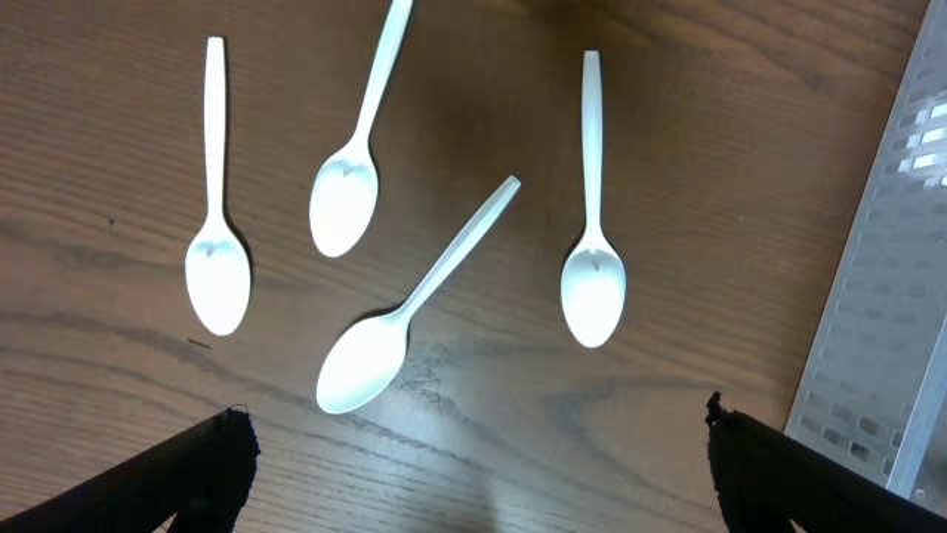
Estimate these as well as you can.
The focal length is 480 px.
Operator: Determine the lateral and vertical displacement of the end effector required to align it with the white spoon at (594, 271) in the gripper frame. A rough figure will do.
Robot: 7 cm right, 5 cm down
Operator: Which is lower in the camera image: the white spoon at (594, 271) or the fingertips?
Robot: the fingertips
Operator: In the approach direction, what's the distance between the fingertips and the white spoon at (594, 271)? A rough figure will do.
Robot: 18 cm
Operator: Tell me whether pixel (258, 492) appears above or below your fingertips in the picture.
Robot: below
